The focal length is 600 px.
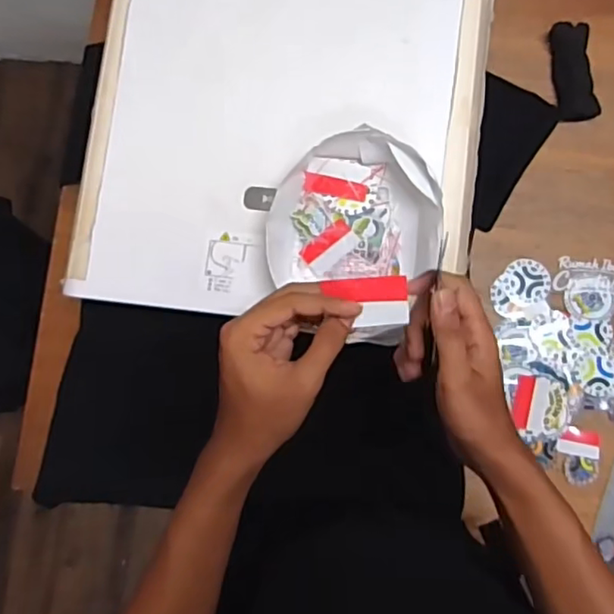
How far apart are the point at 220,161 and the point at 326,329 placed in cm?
27.9

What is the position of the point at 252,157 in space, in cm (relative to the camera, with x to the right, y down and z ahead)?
(-5.7, -15.5, 61.4)

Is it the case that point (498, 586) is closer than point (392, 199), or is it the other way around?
point (498, 586)

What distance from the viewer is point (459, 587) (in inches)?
20.20

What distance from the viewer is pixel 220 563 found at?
42.9 cm

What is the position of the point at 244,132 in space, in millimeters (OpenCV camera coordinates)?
(-65, -183, 620)

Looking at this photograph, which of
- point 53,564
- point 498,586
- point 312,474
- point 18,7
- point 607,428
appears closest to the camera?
point 498,586

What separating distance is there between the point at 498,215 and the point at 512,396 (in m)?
0.227

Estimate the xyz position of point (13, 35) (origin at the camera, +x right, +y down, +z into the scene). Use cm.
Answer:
(-87.2, -80.9, 176.8)

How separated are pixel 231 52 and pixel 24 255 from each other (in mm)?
734

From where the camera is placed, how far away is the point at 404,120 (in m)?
0.598

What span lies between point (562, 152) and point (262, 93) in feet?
1.321

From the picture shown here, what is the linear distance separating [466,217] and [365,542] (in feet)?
1.068

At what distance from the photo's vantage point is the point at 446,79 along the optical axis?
599mm

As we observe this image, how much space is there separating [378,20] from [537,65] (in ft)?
0.896

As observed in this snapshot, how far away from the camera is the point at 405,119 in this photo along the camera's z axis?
23.58 inches

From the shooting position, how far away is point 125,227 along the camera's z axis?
2.030 feet

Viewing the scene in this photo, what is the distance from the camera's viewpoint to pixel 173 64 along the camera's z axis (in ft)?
2.059

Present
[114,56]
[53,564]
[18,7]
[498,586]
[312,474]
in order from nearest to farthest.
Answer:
1. [498,586]
2. [312,474]
3. [114,56]
4. [53,564]
5. [18,7]

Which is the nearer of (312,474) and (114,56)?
(312,474)

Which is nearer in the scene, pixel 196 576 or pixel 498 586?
pixel 196 576

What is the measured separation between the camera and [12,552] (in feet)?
5.135

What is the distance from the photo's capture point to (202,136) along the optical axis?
62.0cm
